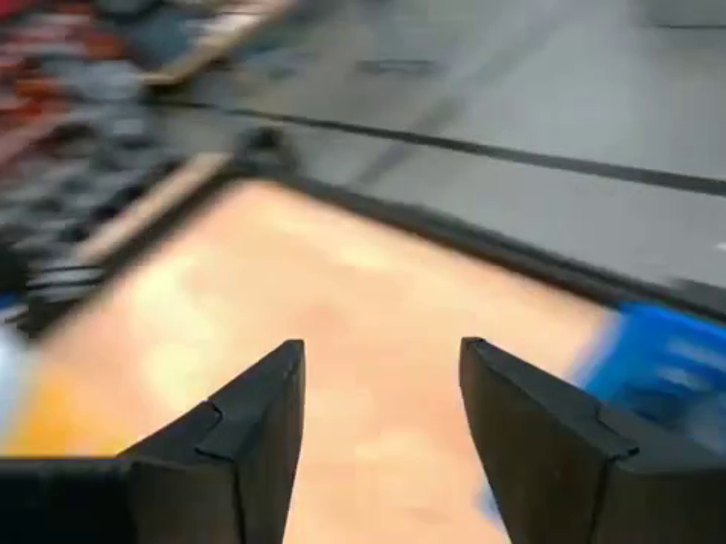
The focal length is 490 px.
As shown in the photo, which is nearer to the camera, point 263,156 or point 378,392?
point 378,392

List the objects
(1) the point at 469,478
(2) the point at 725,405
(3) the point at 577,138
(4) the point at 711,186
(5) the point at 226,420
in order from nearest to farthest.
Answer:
(5) the point at 226,420, (2) the point at 725,405, (1) the point at 469,478, (4) the point at 711,186, (3) the point at 577,138

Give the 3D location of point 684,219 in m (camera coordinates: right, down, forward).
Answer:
(0.918, -0.149, 1.439)

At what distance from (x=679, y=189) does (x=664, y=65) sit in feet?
2.589

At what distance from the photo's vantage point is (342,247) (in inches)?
20.82

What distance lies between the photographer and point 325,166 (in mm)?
2488

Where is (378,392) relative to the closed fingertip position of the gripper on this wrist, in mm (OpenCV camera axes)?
(8, 75, 271)

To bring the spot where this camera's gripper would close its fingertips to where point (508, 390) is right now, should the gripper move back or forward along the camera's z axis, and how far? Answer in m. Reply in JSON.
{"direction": "back", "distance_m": 0.027}

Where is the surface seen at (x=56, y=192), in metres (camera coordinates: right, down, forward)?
(-1.345, -0.349, 2.047)

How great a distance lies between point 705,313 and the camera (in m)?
0.319

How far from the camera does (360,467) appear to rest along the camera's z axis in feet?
1.116

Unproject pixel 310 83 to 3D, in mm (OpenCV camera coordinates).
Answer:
(-375, -1337, 3438)

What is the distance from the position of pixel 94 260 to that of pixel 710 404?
29.58 inches

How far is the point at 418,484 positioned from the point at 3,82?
7.472 feet

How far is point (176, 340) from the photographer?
0.520 meters

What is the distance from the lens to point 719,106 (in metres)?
1.720

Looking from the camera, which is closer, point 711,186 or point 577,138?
point 711,186

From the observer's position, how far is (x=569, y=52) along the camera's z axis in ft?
7.777

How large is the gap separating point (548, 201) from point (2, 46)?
2134 mm

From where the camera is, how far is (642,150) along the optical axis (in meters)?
1.714

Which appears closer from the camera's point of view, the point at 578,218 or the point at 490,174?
the point at 578,218

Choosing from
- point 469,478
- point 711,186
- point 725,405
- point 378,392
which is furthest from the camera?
point 711,186

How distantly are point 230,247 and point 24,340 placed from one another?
12.87 inches

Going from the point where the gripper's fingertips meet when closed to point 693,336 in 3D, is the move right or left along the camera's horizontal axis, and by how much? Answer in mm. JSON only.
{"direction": "right", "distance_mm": 173}

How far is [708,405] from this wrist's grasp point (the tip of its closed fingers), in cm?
25.1

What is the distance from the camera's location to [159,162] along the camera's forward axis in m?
2.308

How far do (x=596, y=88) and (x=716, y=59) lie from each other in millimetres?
403
